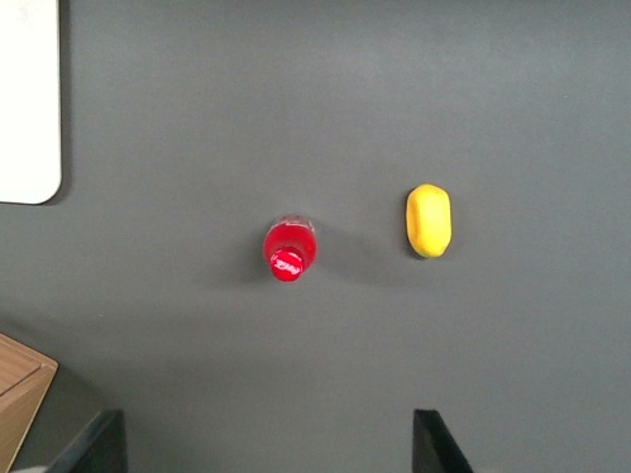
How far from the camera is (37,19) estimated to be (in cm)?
53.9

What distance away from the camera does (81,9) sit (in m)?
0.541

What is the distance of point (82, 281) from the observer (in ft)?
1.913

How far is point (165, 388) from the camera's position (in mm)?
605

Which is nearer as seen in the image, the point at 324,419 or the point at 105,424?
the point at 105,424

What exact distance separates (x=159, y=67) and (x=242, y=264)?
24.6 cm

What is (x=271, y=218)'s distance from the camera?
581 mm

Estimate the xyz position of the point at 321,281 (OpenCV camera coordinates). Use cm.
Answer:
(0.7, 5.5, 59.4)

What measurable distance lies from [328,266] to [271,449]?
25.4 centimetres

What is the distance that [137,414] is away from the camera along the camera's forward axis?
1.999 ft

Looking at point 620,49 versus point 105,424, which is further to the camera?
point 620,49

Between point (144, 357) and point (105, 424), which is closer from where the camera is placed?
point (105, 424)

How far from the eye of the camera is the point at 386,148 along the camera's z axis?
1.887 ft

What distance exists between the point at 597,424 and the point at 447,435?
643mm

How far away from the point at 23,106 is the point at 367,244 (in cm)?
43.3

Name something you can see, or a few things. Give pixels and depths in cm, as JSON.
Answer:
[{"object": "bottle", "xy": [290, 247], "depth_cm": 40.8}]

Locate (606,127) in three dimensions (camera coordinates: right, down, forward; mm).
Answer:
(338, -127, 582)

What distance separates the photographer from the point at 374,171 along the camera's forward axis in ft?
1.897
